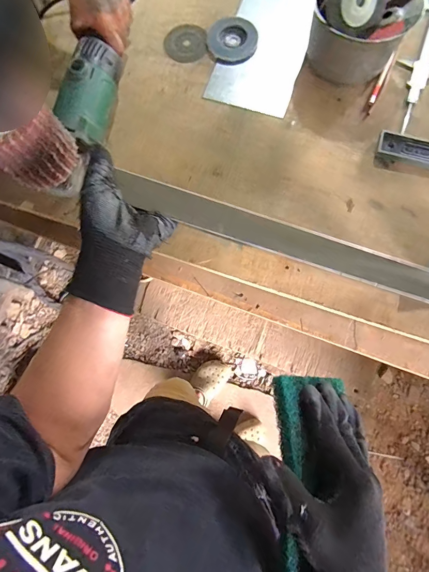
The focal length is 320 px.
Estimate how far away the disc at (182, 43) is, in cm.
63.4
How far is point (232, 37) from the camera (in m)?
0.611
